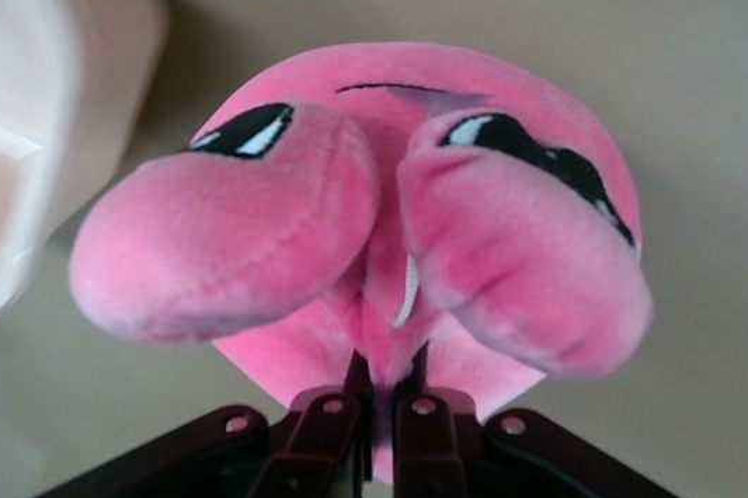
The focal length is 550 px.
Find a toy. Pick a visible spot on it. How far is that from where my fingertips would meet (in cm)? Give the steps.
Where the fingertips would meet: at (395, 368), depth ~ 16.4 cm
Toy: at (382, 199), depth ~ 13.2 cm
Ahead = object depth - fingertip depth = 13.2 - 16.4 = -3.2 cm
Right of the fingertips ~ -0.1 cm
Down from the fingertips ~ -5.3 cm
Straight-line distance = sqrt(ahead**2 + right**2 + down**2) = sqrt((-3.2)**2 + (-0.1)**2 + (-5.3)**2) = 6.2 cm
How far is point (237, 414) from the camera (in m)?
0.113
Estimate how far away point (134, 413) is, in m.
0.527
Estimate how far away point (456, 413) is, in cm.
12.1
